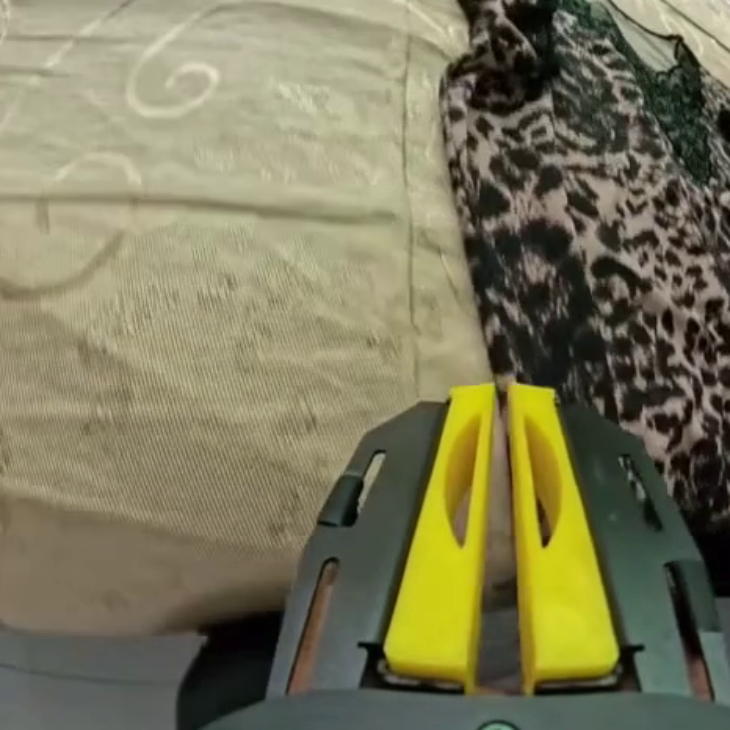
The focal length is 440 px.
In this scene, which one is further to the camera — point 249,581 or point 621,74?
point 621,74

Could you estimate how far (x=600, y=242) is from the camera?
0.27 m

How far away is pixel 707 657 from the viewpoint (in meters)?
0.04

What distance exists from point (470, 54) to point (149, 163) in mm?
228

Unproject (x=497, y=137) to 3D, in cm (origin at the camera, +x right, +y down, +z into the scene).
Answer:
(8.3, -16.2, 28.0)

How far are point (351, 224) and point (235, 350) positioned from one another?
86mm

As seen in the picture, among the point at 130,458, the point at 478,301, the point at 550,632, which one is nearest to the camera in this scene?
the point at 550,632

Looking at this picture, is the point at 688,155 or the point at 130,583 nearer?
the point at 130,583

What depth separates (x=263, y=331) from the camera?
0.19 m

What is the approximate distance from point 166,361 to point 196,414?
0.03 metres

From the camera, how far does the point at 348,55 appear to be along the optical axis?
0.28 meters

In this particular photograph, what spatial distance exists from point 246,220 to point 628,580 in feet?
0.69

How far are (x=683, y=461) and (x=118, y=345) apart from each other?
31.3cm

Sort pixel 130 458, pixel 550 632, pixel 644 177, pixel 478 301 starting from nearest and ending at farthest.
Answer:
pixel 550 632, pixel 130 458, pixel 478 301, pixel 644 177

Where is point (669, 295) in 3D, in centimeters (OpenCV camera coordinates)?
(21.9, -5.6, 27.1)

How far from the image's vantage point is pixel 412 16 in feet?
1.02

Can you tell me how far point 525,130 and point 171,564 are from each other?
0.34 m

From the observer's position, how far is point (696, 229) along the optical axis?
0.29 meters

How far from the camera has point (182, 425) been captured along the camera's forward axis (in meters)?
0.17

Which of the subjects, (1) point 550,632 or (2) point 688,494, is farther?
(2) point 688,494

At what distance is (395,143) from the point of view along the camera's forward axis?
255 millimetres

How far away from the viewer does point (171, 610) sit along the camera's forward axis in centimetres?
17.8

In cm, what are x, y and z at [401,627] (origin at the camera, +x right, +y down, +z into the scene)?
(0.4, 4.2, 6.4)
